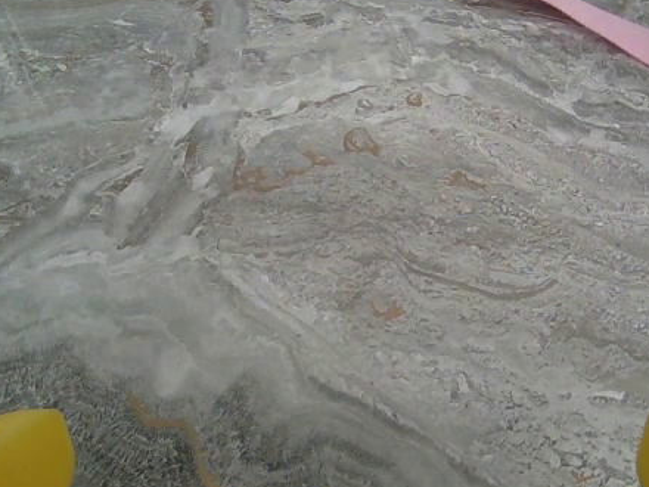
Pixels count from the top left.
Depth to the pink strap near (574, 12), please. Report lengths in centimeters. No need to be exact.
Measured from the camera, the pink strap near (574, 12) is 27 centimeters away.
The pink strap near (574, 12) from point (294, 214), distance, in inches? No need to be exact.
The 3D distance between the pink strap near (574, 12) and point (294, 214) comes to 7 inches.
